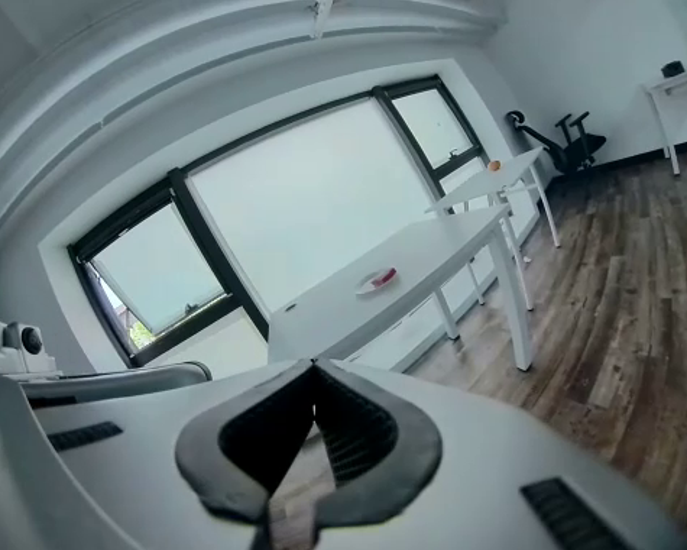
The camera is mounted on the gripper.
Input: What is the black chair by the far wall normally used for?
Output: It is normally used for sitting on.
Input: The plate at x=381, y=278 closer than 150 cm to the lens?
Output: Yes.
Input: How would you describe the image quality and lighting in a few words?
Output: Daylit, slightly soft, with wide-angle distortion
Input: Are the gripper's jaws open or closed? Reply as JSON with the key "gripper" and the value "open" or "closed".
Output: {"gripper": "closed"}
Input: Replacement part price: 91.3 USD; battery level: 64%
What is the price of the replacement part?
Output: The replacement part costs 91.3 USD.
